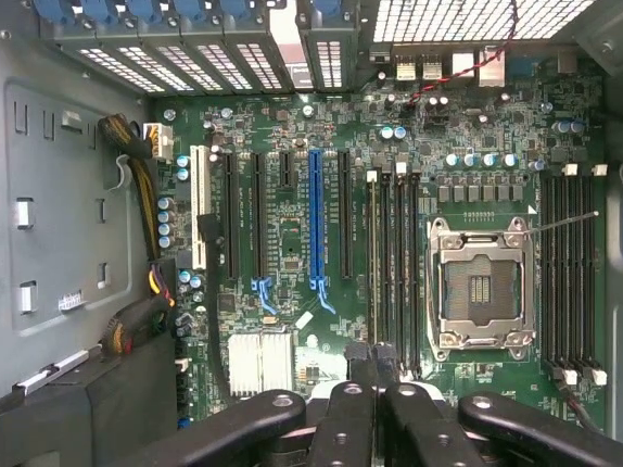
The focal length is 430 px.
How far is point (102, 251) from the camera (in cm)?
25.5
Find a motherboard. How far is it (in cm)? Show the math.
Pixel: (381, 216)
Opposite edges: (161, 244), (604, 244)
Apparent span = 604 - 161 = 443 px
Actual span ≈ 31.9 cm
Depth = focal length · actual span / apparent span = 430 · 31.9 / 443 = 31.0 cm
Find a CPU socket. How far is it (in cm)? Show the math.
Pixel: (480, 272)
Opposite edges: (479, 232), (481, 349)
Apparent span = √((481 - 479)² + (349 - 232)²) = 117 px
Actual span ≈ 8.4 cm
Depth = focal length · actual span / apparent span = 430 · 8.4 / 117 = 30.9 cm
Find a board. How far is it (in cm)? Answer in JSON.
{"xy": [526, 113], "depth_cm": 30.7}
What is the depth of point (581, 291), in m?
0.307
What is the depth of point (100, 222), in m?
0.253
